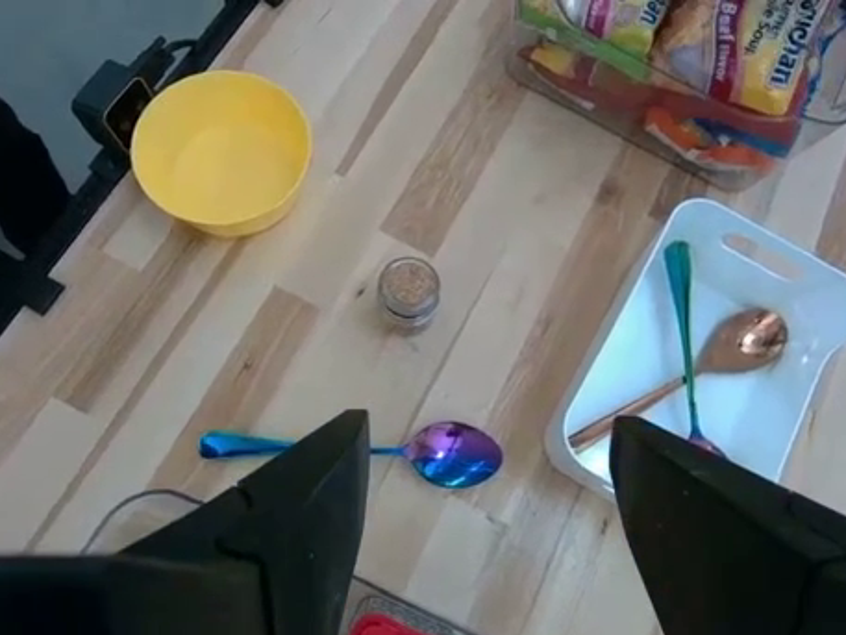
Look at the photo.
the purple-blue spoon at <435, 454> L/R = left
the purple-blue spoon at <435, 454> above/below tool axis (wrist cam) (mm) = down: 155
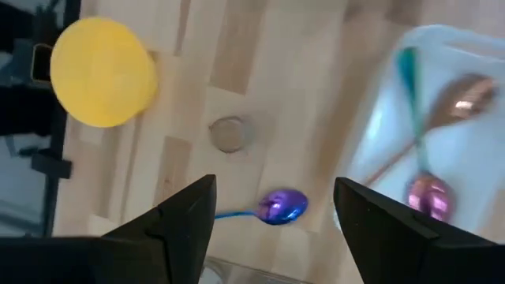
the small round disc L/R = left
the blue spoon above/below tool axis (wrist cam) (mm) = down: 127
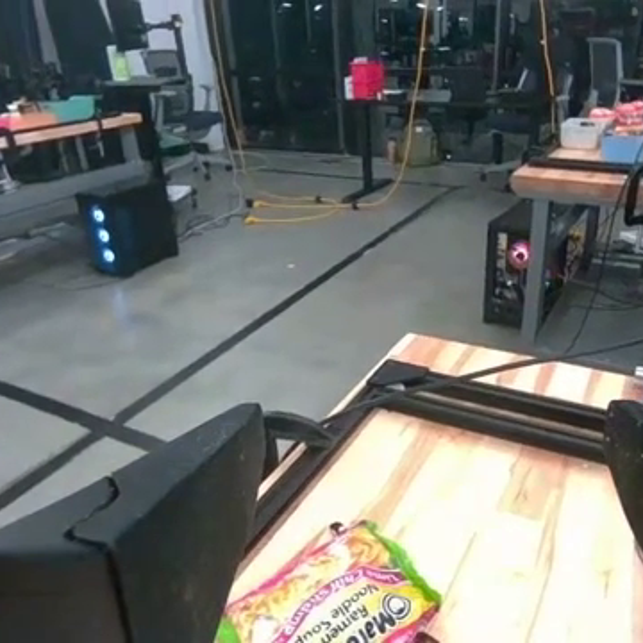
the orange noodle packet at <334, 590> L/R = left
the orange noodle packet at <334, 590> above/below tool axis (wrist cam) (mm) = down: 277
